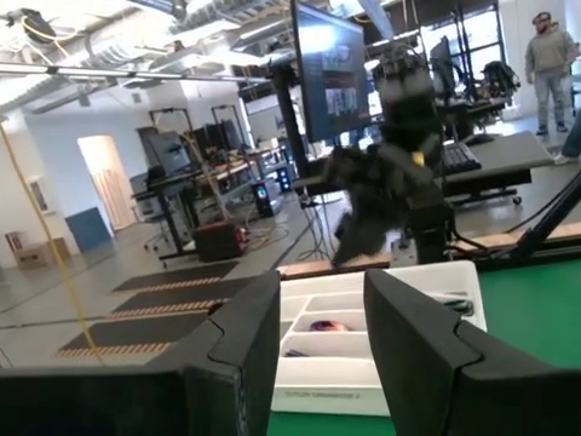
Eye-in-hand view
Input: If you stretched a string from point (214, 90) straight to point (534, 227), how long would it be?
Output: The segment joining point (214, 90) and point (534, 227) has a length of 18.3 feet.
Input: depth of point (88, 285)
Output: The z-distance from the camera to point (88, 285) is 15.3 feet.
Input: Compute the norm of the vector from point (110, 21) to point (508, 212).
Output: Point (110, 21) and point (508, 212) are 15.6 feet apart.
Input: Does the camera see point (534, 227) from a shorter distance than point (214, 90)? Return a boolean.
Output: True
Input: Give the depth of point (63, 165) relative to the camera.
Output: The camera is separated from point (63, 165) by 18.6 feet.
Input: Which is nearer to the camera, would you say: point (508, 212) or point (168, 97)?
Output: Comparing point (508, 212) and point (168, 97), the smaller distance from the camera belongs to point (508, 212).
